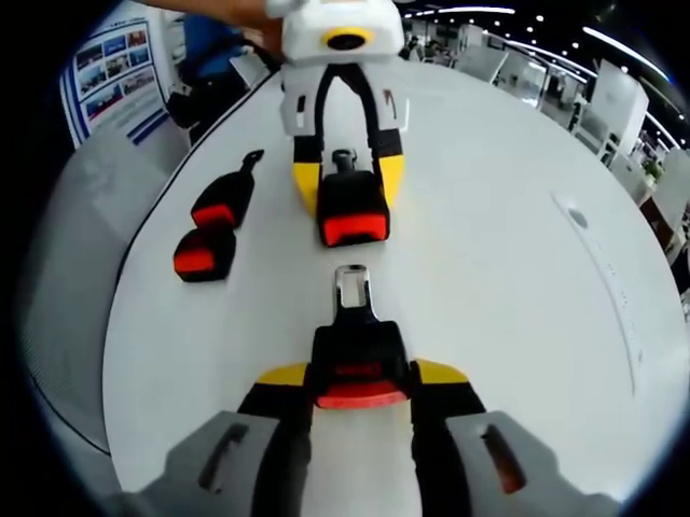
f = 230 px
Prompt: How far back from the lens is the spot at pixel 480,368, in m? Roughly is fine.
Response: ~0.12 m

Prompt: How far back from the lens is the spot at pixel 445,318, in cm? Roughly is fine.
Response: ~14 cm

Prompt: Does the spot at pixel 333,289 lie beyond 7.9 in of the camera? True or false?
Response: false

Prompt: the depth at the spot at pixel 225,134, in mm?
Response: ~353 mm

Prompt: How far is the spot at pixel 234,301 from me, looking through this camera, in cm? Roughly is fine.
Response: ~15 cm

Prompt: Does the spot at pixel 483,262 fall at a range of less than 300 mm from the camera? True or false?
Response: true

